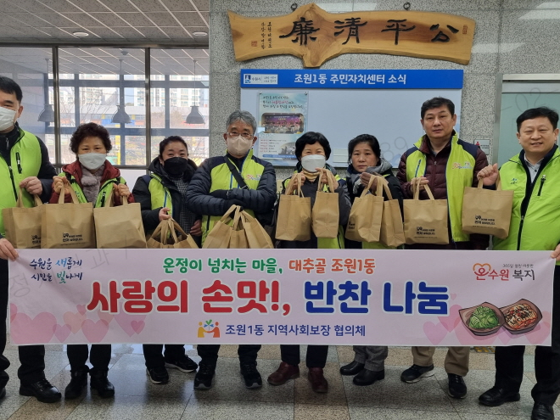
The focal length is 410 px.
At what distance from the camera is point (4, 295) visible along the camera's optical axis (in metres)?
2.30

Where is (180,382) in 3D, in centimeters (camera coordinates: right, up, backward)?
(-65, -112, -267)

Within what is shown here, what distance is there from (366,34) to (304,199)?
2093mm

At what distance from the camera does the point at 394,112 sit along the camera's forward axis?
12.0 feet

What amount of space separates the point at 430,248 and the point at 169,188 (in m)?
1.64

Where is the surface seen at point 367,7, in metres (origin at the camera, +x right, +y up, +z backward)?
(0.75, 1.74, -3.56)

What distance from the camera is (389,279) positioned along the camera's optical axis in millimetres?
2180

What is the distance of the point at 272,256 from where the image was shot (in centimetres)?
216

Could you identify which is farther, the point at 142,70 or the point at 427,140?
the point at 142,70

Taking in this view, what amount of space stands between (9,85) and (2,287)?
3.67ft

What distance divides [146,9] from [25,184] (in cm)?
372

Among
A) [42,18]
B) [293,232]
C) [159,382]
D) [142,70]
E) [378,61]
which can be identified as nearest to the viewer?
[293,232]

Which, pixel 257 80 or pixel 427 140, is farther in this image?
pixel 257 80

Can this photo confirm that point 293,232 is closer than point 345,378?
Yes

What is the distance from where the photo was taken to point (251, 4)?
3580 millimetres

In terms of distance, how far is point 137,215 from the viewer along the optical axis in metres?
2.19

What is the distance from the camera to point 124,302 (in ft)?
7.13

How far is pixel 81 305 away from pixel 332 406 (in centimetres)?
151

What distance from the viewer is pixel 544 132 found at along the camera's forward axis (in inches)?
85.6

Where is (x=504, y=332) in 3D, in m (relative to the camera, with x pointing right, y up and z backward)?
(1.18, -0.64, -2.20)

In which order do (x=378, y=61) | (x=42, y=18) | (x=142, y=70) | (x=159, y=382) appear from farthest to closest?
(x=142, y=70), (x=42, y=18), (x=378, y=61), (x=159, y=382)

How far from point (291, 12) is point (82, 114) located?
179 inches

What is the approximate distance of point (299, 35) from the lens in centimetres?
358
